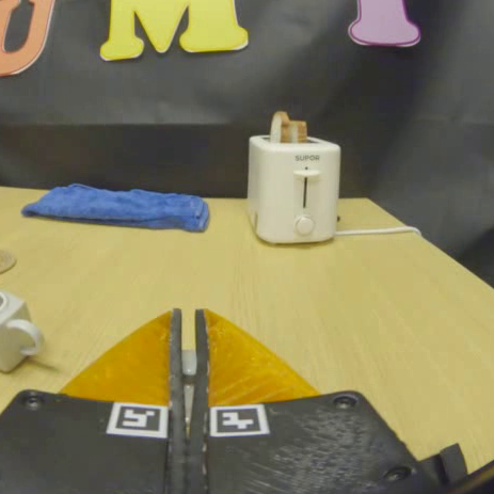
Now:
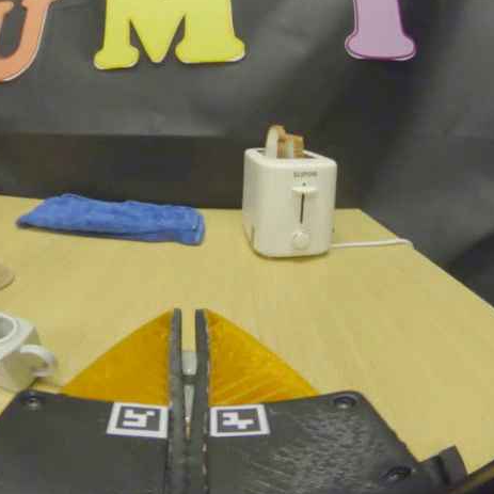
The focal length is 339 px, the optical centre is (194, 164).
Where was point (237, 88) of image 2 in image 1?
[242, 76]
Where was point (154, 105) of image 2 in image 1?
[159, 94]
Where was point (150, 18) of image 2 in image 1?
[155, 10]
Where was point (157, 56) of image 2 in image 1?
[162, 46]
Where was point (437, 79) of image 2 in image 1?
[443, 65]
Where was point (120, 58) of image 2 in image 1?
[125, 49]
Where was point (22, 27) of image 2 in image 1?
[30, 21]
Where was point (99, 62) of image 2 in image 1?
[105, 53]
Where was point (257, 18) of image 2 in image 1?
[260, 7]
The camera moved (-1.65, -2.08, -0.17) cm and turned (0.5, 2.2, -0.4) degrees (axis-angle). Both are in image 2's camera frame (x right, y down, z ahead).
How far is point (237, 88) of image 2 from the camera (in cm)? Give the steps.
In image 1: (242, 76)
Lens distortion: too large to triangulate
Depth by eye ≈ 68.9 cm
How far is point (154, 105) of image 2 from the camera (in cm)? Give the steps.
In image 1: (159, 94)
Lens distortion: too large to triangulate
Depth by eye ≈ 74.2 cm
